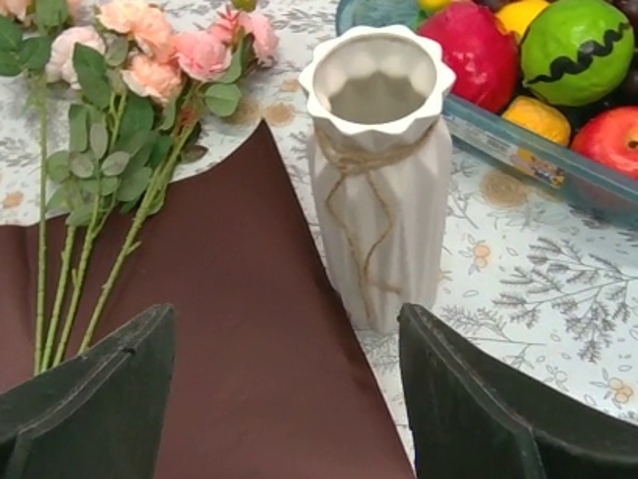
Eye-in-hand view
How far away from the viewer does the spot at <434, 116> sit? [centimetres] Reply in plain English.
The spot at <434, 116> is at a depth of 27.7cm.

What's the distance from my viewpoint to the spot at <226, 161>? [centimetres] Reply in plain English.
The image puts the spot at <226, 161> at a depth of 57.1cm.

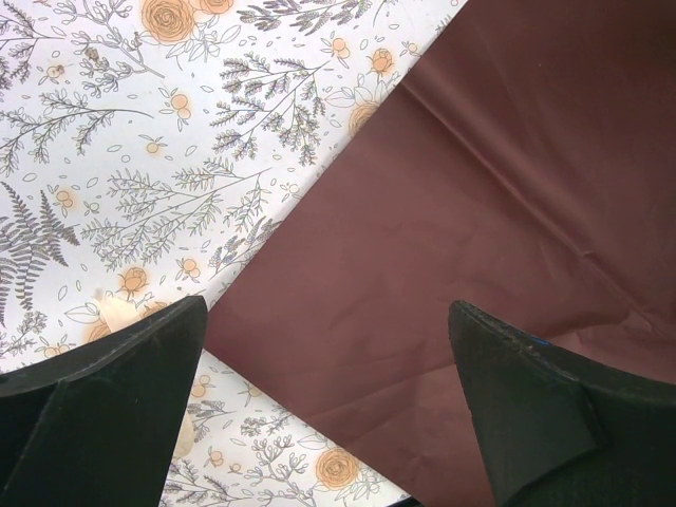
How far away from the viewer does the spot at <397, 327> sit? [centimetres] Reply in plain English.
The spot at <397, 327> is at a depth of 36.5cm.

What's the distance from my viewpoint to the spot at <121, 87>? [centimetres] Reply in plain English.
The image puts the spot at <121, 87> at a depth of 32.1cm.

